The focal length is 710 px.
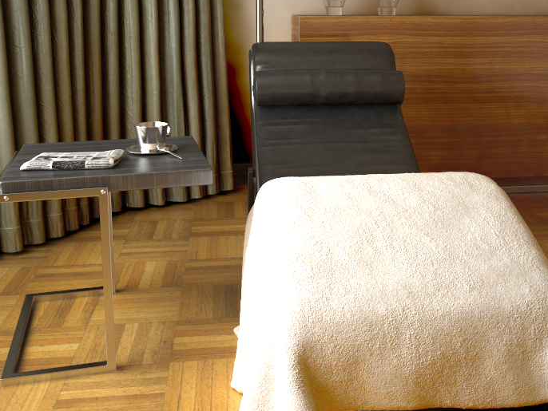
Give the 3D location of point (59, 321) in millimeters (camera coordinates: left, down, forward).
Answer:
(644, 343, 2241)

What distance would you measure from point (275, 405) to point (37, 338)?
39.5 inches

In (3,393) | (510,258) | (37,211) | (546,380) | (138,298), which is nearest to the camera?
(546,380)

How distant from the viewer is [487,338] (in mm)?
1383

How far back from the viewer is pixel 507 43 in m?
3.33

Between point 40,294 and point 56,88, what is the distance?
35.4 inches

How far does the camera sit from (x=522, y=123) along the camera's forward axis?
344 centimetres

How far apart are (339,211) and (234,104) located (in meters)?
2.24

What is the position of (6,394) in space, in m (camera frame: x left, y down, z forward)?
(0.65, 0.46, 1.85)

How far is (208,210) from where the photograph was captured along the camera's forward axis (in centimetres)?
335

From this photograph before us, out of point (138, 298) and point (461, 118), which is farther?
point (461, 118)

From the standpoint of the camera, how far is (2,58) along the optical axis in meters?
2.60

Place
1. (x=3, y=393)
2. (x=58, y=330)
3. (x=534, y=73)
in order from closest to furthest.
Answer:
(x=3, y=393) → (x=58, y=330) → (x=534, y=73)

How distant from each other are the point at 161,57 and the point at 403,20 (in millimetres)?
1151

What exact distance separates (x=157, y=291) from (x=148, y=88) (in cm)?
116

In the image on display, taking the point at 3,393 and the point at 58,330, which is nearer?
the point at 3,393

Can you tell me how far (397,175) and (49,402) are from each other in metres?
1.01

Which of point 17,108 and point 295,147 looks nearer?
point 295,147

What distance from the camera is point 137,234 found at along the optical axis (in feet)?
9.94

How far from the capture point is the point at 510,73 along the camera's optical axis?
11.0ft

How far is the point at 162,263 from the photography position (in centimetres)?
269

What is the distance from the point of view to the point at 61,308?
2.33m

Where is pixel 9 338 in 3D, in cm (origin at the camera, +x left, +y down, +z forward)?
(75, 37, 214)
